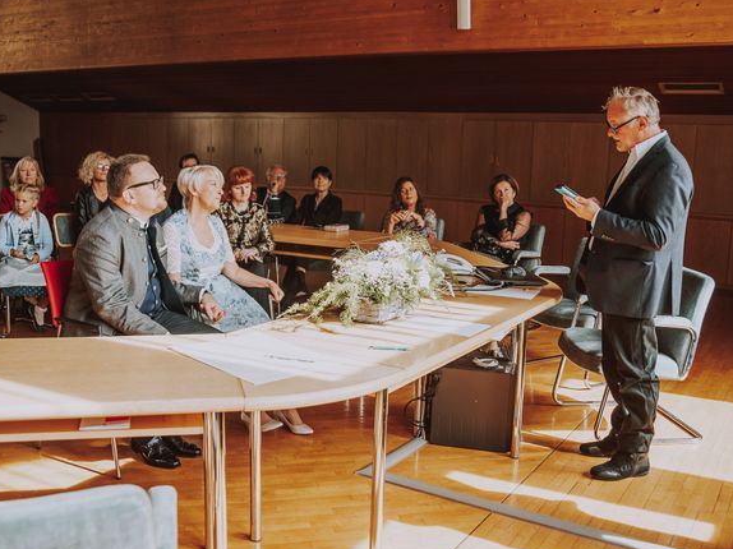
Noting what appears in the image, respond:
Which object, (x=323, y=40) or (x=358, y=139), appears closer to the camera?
(x=323, y=40)

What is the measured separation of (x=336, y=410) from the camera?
4895 mm

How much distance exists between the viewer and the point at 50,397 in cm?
232

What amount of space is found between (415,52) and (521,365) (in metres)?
3.92

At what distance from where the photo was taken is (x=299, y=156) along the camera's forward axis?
41.7 ft

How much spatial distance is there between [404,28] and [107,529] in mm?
6303

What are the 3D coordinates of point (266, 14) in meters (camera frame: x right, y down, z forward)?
(-1.03, -2.67, 7.97)

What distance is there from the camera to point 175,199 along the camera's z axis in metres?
8.28

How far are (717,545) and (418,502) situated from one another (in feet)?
4.23

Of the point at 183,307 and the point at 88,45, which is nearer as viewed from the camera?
the point at 183,307

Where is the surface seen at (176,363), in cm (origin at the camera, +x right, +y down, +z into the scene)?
(-67, 32, 274)

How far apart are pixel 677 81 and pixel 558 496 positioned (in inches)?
249

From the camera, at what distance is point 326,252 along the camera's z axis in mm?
6685

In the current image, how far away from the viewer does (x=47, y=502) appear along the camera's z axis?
4.53 feet

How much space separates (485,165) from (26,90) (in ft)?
29.0

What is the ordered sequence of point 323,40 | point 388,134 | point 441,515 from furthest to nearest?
1. point 388,134
2. point 323,40
3. point 441,515

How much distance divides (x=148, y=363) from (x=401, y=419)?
2.33 meters

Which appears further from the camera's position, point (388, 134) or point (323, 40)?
point (388, 134)

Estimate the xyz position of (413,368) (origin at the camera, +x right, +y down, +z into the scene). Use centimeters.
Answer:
(17, 34, 282)

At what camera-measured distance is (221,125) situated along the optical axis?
44.2 feet

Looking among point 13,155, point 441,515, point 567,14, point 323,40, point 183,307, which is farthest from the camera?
point 13,155

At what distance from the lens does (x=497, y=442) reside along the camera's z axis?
428 cm

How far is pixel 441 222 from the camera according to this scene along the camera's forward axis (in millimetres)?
7447
